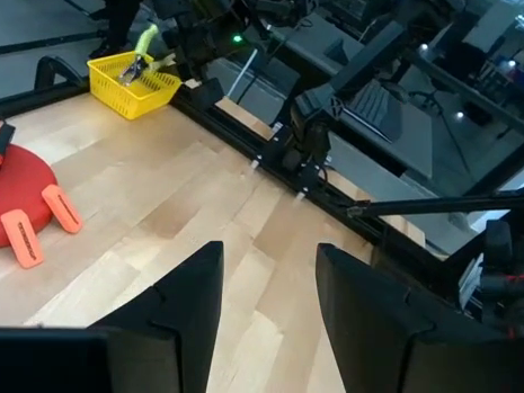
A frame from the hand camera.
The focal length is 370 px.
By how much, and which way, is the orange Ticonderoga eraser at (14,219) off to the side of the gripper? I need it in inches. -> Left 9.1 in.
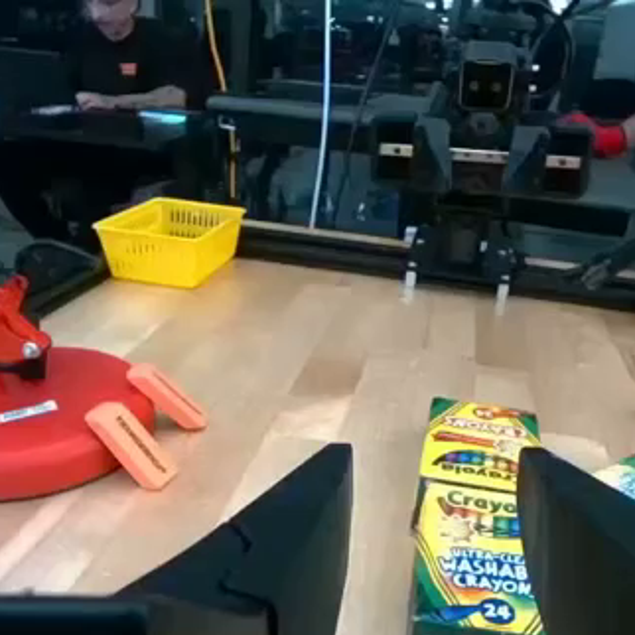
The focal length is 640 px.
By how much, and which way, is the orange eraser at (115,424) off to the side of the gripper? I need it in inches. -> Left 6.2 in.
